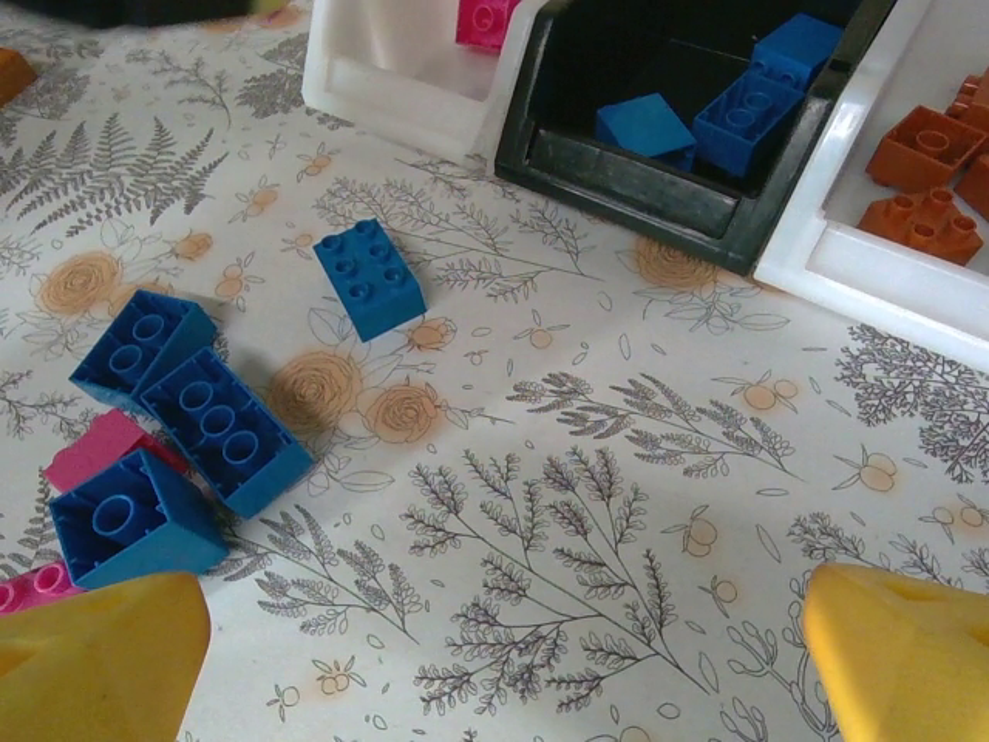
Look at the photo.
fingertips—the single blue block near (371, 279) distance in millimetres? 187
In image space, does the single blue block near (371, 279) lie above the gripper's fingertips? yes
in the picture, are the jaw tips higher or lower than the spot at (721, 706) higher
